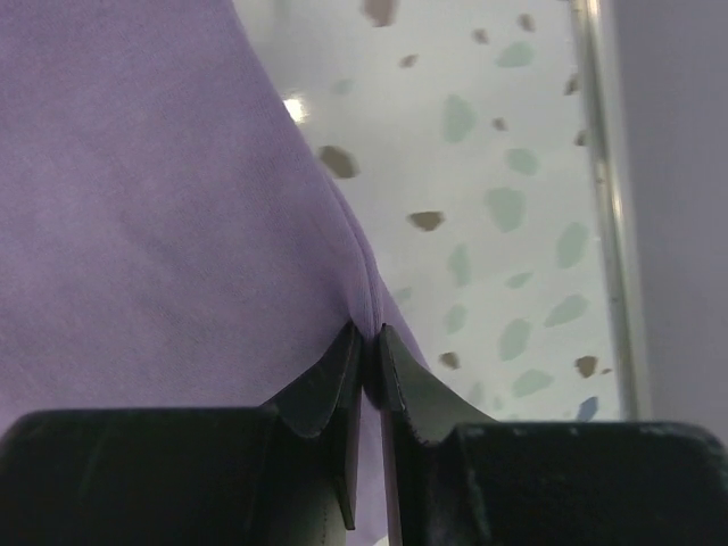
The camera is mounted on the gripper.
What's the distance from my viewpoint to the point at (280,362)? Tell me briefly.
Close to 151 millimeters.
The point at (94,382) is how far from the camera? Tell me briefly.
About 150 millimeters from the camera.
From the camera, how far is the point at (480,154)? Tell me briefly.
About 162 millimeters from the camera.
